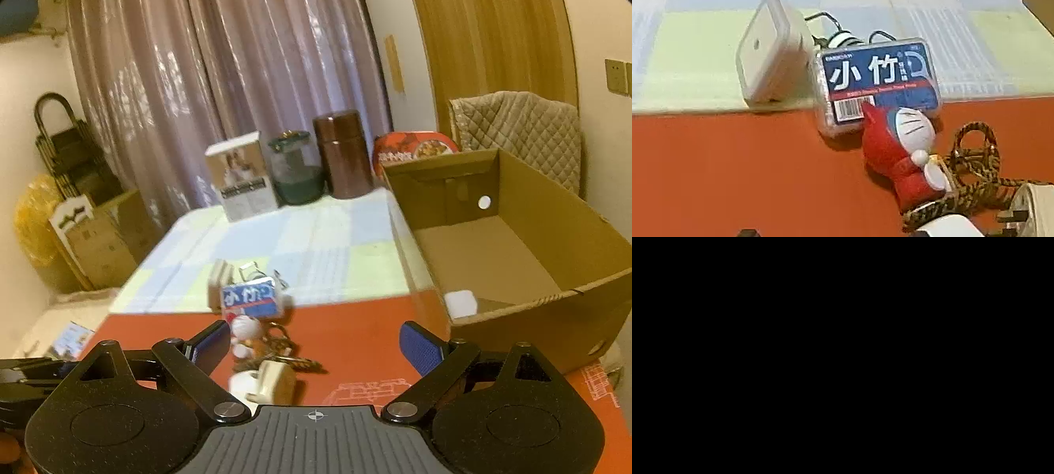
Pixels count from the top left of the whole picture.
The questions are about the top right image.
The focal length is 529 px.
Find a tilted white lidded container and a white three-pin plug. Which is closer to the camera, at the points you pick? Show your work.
Tilted white lidded container: at (770, 50), depth ≈ 34.6 cm
White three-pin plug: at (1044, 229), depth ≈ 25.5 cm
Comparison: 25.5 < 34.6
Closer to the camera: white three-pin plug
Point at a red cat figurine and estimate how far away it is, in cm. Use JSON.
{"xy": [907, 159], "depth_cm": 30.0}
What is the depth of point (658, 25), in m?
0.446
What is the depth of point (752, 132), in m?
0.356
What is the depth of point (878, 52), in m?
0.352
